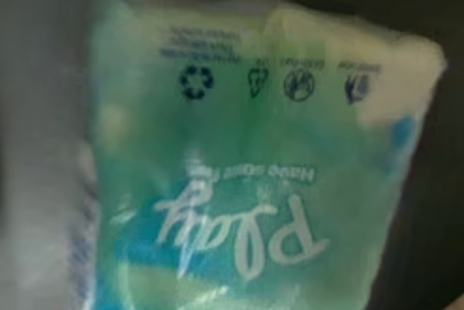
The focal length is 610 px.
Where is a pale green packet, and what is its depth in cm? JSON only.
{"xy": [260, 94], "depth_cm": 8.6}
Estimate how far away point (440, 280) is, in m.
0.13
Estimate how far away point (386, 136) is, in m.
0.09
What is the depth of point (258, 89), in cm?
8.6
